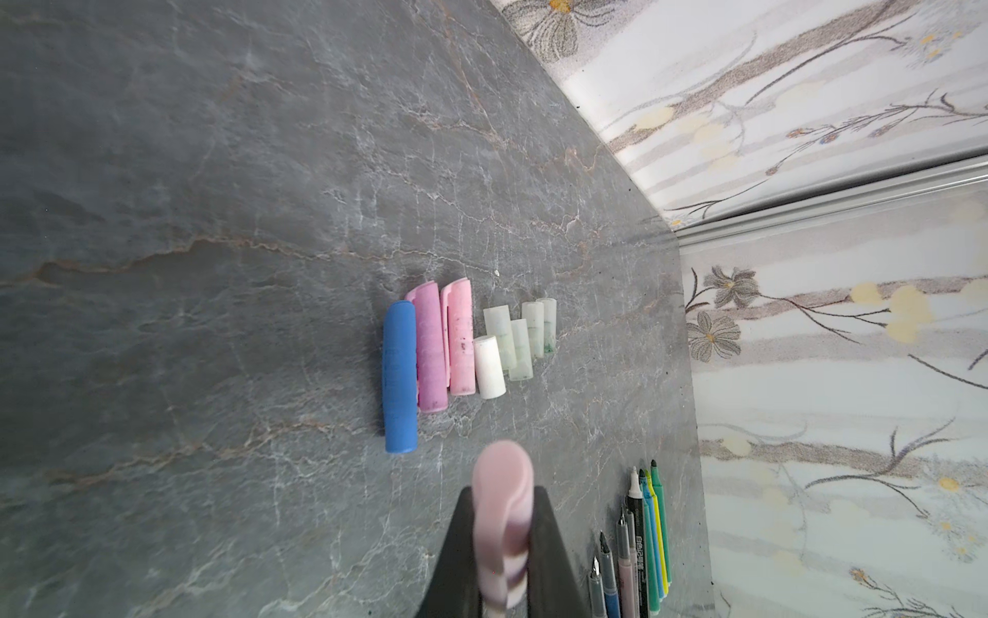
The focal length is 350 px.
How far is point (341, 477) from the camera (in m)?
0.134
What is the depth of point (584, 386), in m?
0.306
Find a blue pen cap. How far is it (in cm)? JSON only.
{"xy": [399, 389], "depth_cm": 14.3}
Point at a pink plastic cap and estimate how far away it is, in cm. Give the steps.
Position in the image: (506, 542)
Opposite edges: (474, 525), (530, 525)
Size in pixels = 530 - 474 = 56 px
Physical size ≈ 1.2 cm
Distance from the camera = focal length * physical size / size in pixels = 350 * 1.2 / 56 = 7.5 cm
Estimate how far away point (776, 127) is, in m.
0.481
